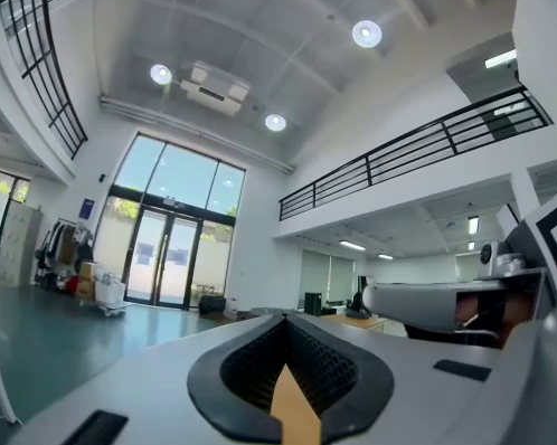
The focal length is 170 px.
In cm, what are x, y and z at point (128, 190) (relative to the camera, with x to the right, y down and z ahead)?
(-370.8, -84.3, 337.3)

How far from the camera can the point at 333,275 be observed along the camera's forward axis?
621.5cm

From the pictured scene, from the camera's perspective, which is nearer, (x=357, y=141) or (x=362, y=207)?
(x=362, y=207)

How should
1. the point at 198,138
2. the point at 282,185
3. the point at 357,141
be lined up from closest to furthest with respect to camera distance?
1. the point at 357,141
2. the point at 198,138
3. the point at 282,185

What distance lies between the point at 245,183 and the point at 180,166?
75.36 inches

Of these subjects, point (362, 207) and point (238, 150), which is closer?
point (362, 207)

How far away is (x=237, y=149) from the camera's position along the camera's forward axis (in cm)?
471.9

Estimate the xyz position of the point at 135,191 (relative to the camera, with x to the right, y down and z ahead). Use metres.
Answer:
(-3.532, -0.813, 3.478)

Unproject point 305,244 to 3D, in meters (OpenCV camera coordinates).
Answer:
(0.943, 0.751, 5.721)

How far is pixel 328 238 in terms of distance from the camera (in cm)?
525.6

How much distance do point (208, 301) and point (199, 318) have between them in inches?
17.10

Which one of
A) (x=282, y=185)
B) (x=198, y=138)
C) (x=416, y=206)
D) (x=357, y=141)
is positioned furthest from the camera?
(x=282, y=185)

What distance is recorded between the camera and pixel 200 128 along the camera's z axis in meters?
4.08

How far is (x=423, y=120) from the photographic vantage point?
83.33 inches

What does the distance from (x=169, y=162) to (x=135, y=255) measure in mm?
2568

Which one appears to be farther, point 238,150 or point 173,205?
point 238,150

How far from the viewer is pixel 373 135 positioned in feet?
9.83

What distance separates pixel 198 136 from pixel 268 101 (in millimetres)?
2228

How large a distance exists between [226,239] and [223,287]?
52.05 inches

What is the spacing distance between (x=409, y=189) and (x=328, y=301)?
202.06 inches

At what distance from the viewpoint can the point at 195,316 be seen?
10.698 feet

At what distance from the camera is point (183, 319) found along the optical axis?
2971 millimetres

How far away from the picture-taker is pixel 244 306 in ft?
13.62
